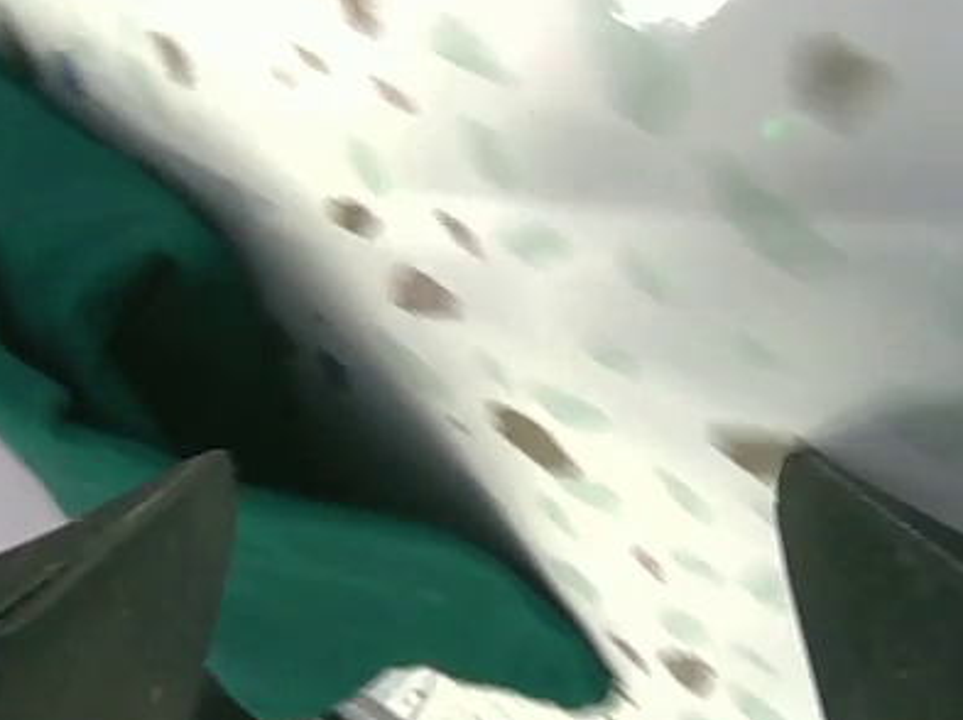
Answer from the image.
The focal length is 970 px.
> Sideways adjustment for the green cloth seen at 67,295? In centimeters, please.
left by 10.1 centimeters
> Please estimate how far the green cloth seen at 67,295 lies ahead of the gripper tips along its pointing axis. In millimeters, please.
69 millimeters
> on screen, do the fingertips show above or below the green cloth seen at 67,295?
below
